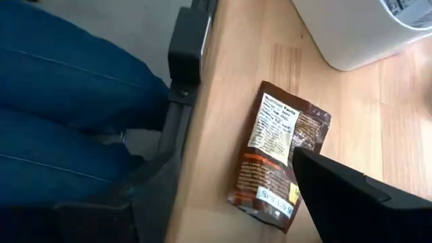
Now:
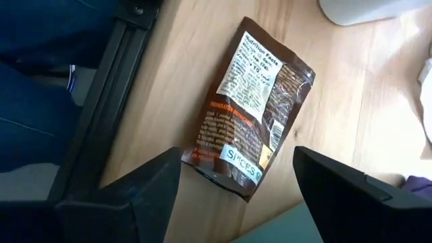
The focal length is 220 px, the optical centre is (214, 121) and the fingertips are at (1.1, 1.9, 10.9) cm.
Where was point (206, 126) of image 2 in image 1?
[242, 173]
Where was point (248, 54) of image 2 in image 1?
[269, 110]
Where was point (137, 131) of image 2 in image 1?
[191, 183]
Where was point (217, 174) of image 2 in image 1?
[256, 211]
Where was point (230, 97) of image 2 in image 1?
[258, 148]
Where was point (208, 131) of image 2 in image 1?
[245, 177]
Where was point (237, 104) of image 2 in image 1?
[265, 153]
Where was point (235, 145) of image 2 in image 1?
[267, 186]
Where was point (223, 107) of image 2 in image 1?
[254, 157]
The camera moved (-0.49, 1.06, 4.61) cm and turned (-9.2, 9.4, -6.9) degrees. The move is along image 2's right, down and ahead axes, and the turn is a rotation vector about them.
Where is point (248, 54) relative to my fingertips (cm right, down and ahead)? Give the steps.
Same point in image 1: (269, 110)
Lens distortion: small
Without the rotation = (269, 110) rotated by (9.2, -9.4, 6.9) degrees = (236, 79)
Shift in y = 79 - 54 = 25 px
Pixels from centre = 79 - 121 = -42 px
Depth = (focal length · move down - pixels from centre · move ahead) / shift = (220 · 1.06 - (-42) · 4.61) / 25 = (233.2 - (-193.62)) / 25 = 426.82 / 25 = 17.1 cm
Right of the camera = (x - centre x) · depth / focal length = (248 - 214) · 17.1 / 220 = 2.6 cm
Down from the camera = (y - centre y) · depth / focal length = (54 - 121) · 17.1 / 220 = -5.2 cm
From the fingertips = (right, down, depth) - fingertips = (2.6, -5.2, 17.1) - (1.1, 1.9, 10.9) = (1.5, -7.1, 6.2) cm
Between the fingers? no
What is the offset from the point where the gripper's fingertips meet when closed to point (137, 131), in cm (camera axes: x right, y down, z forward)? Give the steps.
Same point in image 1: (191, 183)
Lens distortion: small
Without the rotation = (191, 183) rotated by (9.2, -9.4, 6.9) degrees = (150, 142)
Shift in x = 150 - 137 = 13 px
Pixels from centre = 150 - 214 = -64 px
Depth = (focal length · move right - pixels from centre · move ahead) / shift = (220 · (-0.49) - (-64) · 4.61) / 13 = (-107.8 - (-295.04)) / 13 = 187.24 / 13 = 14.4 cm
Right of the camera = (x - centre x) · depth / focal length = (137 - 214) · 14.4 / 220 = -5.0 cm
Down from the camera = (y - centre y) · depth / focal length = (131 - 121) · 14.4 / 220 = 0.7 cm
From the fingertips = (right, down, depth) - fingertips = (-5.0, 0.7, 14.4) - (1.1, 1.9, 10.9) = (-6.1, -1.2, 3.5) cm
Between the fingers? no
